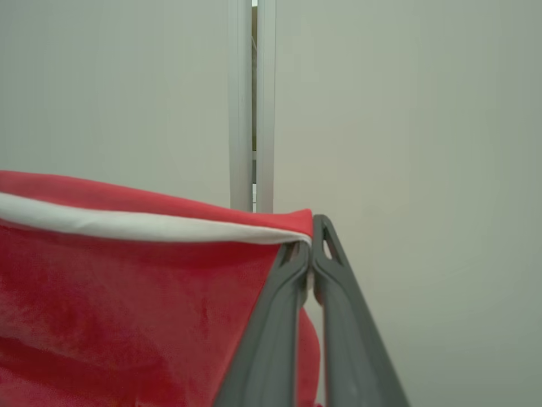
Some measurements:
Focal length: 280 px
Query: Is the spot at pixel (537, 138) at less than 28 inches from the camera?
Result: Yes
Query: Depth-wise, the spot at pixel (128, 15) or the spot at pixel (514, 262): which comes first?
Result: The spot at pixel (514, 262)
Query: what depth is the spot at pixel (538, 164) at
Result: 13.5 inches
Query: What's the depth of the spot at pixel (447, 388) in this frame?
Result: 16.8 inches
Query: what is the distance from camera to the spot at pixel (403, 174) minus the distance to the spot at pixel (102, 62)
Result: -6.2 inches
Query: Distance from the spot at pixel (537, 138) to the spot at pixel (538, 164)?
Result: 1.4 inches
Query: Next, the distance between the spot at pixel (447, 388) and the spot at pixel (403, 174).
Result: 14.3 inches
